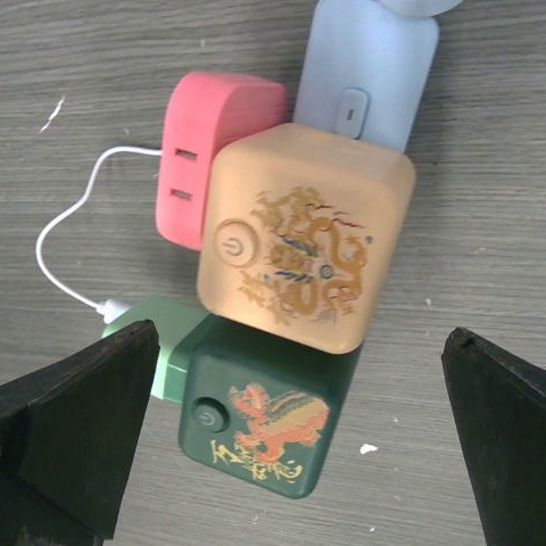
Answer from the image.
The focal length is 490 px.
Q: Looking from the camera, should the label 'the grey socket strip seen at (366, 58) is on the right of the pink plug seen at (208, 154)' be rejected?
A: no
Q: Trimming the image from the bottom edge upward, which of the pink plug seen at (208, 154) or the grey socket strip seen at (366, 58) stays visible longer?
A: the grey socket strip
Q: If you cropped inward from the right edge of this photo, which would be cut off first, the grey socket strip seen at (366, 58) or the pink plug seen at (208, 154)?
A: the grey socket strip
